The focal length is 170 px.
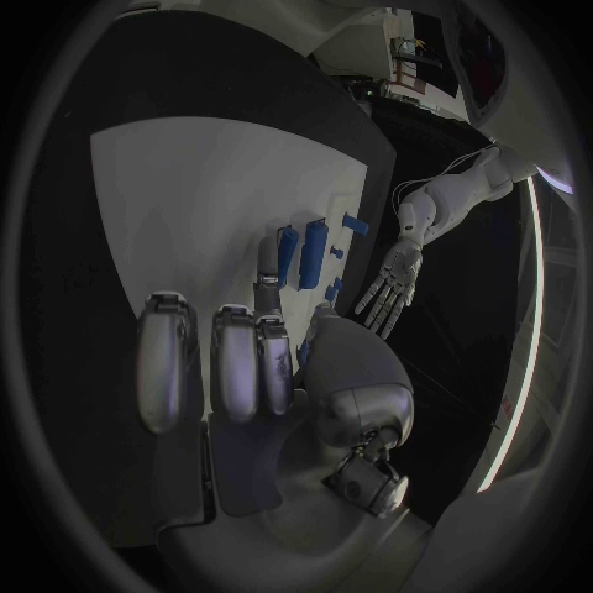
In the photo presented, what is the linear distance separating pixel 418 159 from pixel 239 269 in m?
1.33

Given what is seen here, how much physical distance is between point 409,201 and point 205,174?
1.557 feet

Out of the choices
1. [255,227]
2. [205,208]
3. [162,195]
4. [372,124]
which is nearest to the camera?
[162,195]

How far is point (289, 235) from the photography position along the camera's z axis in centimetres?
14.0

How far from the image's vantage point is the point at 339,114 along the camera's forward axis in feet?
0.53

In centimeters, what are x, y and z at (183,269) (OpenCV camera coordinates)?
(-7.3, -1.4, 9.6)

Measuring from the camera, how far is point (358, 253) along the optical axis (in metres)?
0.48

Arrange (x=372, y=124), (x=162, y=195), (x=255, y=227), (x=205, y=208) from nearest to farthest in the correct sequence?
(x=162, y=195)
(x=205, y=208)
(x=255, y=227)
(x=372, y=124)

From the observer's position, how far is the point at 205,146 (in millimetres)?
76

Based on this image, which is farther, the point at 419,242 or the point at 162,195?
the point at 419,242

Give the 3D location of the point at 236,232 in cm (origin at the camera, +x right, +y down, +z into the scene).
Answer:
(-4.4, -3.9, 12.1)

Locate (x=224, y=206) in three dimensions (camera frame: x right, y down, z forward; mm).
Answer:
(-48, -50, 104)

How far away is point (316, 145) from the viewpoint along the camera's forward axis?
0.501ft

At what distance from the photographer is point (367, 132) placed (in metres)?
0.24

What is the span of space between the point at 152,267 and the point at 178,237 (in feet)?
0.07

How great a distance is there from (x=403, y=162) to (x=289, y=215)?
1.17 meters

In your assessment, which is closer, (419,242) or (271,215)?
(271,215)

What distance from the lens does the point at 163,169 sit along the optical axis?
63 millimetres

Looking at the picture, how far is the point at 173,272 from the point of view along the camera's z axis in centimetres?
9.1

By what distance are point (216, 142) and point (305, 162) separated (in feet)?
0.32

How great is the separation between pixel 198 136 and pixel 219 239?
5.8 centimetres

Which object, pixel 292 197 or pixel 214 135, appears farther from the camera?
pixel 292 197

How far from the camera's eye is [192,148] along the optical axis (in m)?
0.07
